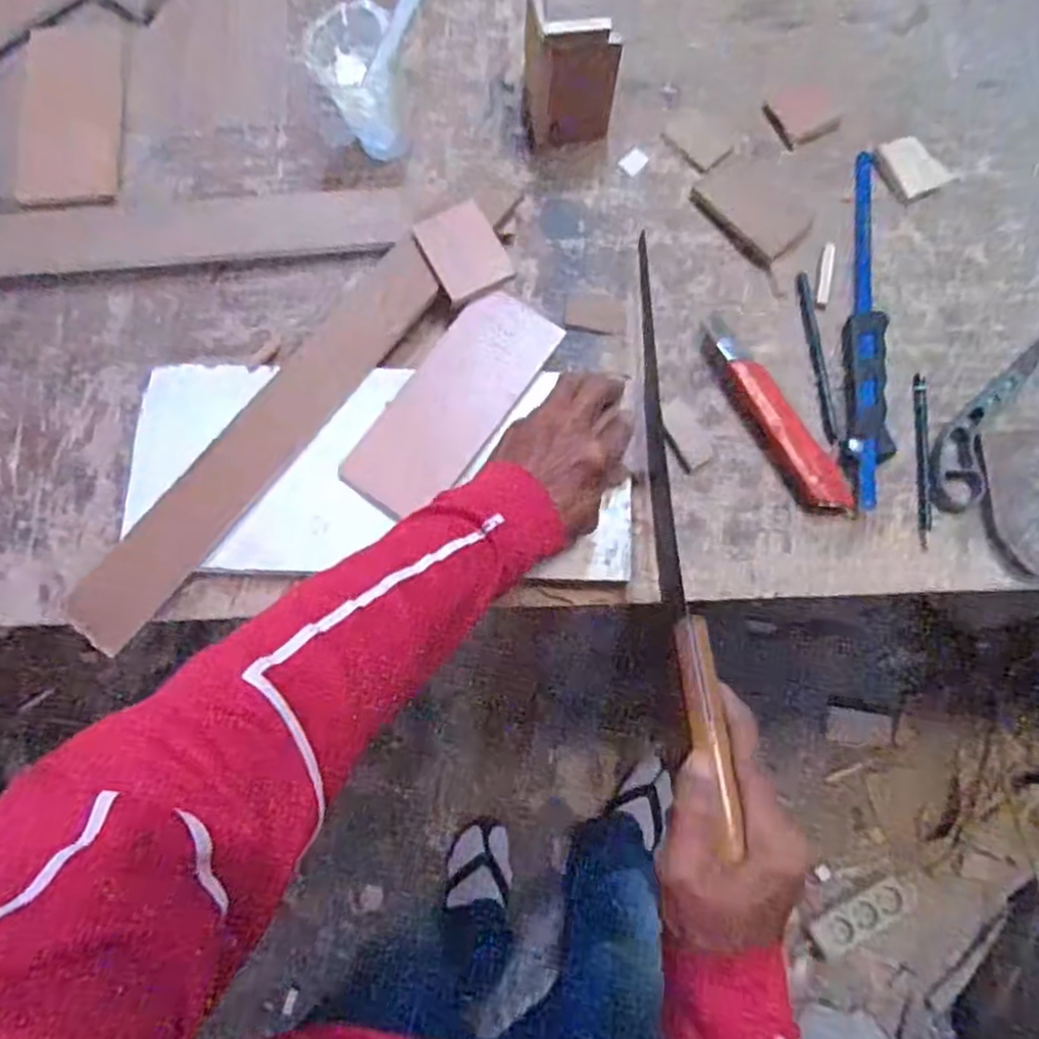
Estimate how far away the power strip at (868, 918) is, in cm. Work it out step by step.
Edge pixels: (813, 946), (913, 886)
Real span across the view ≈ 18.2 cm
Span in the image = √((913 - 813)² + (946 - 886)²) = 117 px
Focal length ≈ 690 px
Depth = focal length · real span / span in the image = 690 · 18.2 / 117 = 107.3 cm
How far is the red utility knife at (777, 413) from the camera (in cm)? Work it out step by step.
Edge pixels: (709, 320), (838, 513)
Real span across the view ≈ 17.4 cm
Span in the image = √((838 - 709)² + (513 - 320)²) = 232 px
Depth = focal length · real span / span in the image = 690 · 17.4 / 232 = 51.7 cm
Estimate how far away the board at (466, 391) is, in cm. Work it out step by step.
Edge pixels: (530, 306), (374, 504)
Real span across the view ≈ 18.2 cm
Span in the image = √((530 - 374)² + (504 - 306)²) = 252 px
Depth = focal length · real span / span in the image = 690 · 18.2 / 252 = 49.8 cm
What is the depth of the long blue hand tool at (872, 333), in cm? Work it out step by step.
Edge pixels: (869, 151), (867, 512)
Real span across the view ≈ 27.8 cm
Span in the image = √((869 - 867)² + (512 - 151)²) = 361 px
Depth = focal length · real span / span in the image = 690 · 27.8 / 361 = 53.1 cm
